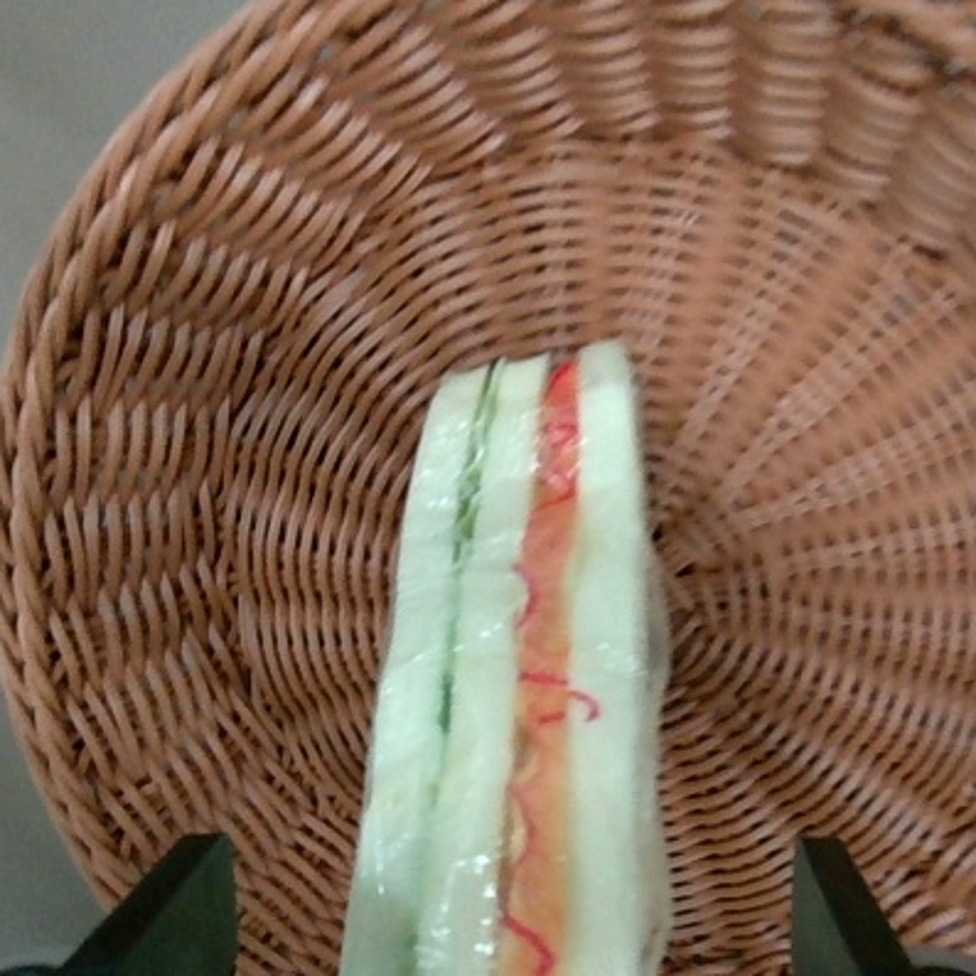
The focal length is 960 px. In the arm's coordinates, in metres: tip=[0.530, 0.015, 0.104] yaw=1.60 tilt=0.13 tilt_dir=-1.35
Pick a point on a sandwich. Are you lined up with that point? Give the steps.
Sandwich: at (527, 755)
Where the gripper would land: (521, 851)
Gap right in the image ~ 0.000 m
Gap up in the image ~ 0.014 m
Image right, in the arm's axes = (cos(yaw), sin(yaw)) = (cos(1.60), sin(1.60)) = (-0.029, 1.000)
Image up, in the arm's axes = (-sin(yaw), cos(yaw)) = (-1.000, -0.029)
Move = gap right * image right + gap up * image up = 0.000 * (-0.029, 1.000) + 0.014 * (-1.000, -0.029) = (-0.014, 0.000) m
Target = tip + move = (0.530, 0.015) + (-0.014, 0.000) = (0.516, 0.015) m
Distance to move = sqrt((-0.014)**2 + 0.000**2) = 0.014 m
Lined up (within 0.02 m)? 0.014 < 0.02, so yes
